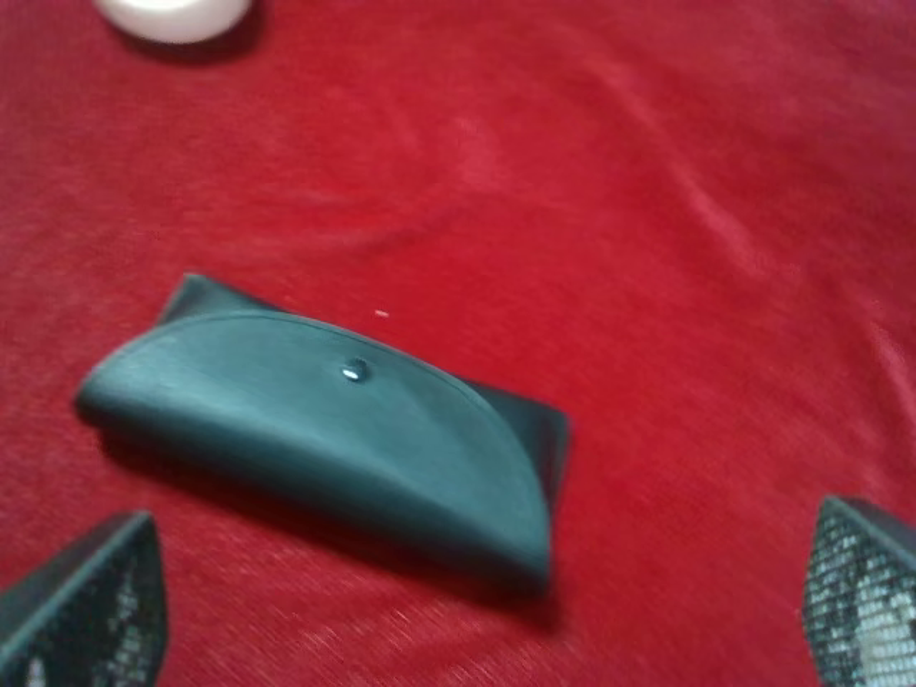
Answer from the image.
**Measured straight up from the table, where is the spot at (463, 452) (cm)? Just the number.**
3.6

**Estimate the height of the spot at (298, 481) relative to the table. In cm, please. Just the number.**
3.1

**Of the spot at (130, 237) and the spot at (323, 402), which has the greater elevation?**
spot at (323, 402)

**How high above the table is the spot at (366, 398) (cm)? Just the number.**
3.5

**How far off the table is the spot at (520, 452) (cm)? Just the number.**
3.6

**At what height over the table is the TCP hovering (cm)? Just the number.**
20.3

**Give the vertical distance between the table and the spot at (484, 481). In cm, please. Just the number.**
3.7

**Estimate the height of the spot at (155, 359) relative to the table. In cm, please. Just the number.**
3.9

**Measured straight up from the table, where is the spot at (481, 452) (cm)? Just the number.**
3.6

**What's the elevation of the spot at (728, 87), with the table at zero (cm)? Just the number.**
0.0

